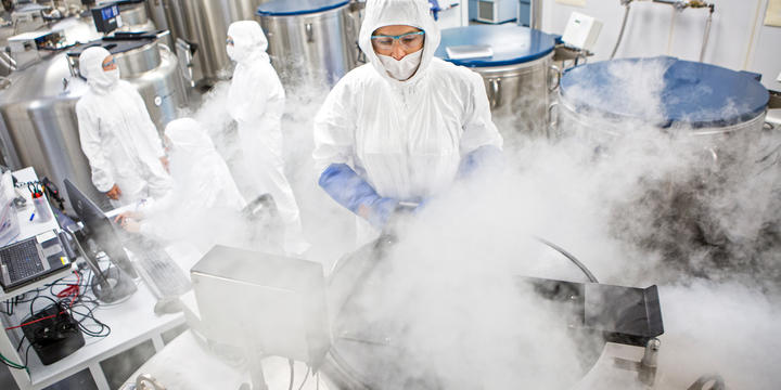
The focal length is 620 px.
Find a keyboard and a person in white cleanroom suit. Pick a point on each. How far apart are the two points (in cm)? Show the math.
Keyboard: at (157, 268), depth ≈ 282.6 cm
Person in white cleanroom suit: at (261, 125), depth ≈ 411.1 cm
Gap across the image ≈ 82.0 cm
Depth gap = 411.1 − 282.6 = 128.5 cm
Straight-line distance = √(gap across the image² + depth gap²) = √(82.0² + 128.5²) = 152.4 cm
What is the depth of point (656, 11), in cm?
358.0
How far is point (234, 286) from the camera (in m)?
1.38
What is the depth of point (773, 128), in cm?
269.3
